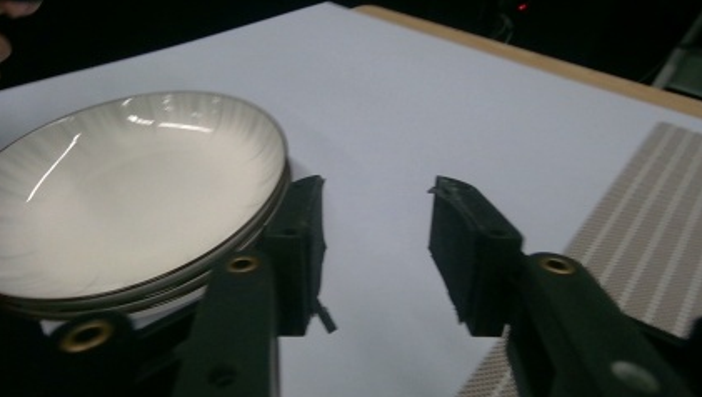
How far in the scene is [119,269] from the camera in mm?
209

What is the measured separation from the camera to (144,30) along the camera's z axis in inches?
22.58

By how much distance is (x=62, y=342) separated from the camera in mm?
56

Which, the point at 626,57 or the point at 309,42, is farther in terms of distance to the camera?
the point at 626,57

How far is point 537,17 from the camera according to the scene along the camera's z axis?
1629mm

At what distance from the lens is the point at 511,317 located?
0.07 metres

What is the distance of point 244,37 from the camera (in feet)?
1.60

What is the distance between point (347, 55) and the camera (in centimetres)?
44.7

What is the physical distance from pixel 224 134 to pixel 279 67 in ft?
0.57

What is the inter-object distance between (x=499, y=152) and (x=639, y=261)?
0.12 meters

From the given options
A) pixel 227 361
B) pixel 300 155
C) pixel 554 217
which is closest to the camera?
pixel 227 361

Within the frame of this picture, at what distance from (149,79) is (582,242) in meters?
0.44

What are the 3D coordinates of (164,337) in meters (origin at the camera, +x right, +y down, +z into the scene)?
(-0.034, 0.025, 0.065)

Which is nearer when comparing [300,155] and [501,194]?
[501,194]

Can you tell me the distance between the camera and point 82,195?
0.25 meters

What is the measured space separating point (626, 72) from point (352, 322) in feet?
5.90

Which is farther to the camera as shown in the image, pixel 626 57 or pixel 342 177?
pixel 626 57

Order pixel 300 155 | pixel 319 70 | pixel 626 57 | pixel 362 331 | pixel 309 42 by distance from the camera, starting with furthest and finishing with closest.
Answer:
pixel 626 57 > pixel 309 42 > pixel 319 70 > pixel 300 155 > pixel 362 331

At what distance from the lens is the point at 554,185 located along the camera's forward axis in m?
0.27

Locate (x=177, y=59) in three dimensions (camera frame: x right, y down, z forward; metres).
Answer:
(-0.210, -0.169, 0.436)

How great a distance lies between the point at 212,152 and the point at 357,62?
22.8cm

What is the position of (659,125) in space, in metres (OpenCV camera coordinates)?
(0.281, -0.066, 0.329)

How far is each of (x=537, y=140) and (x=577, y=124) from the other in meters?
0.05
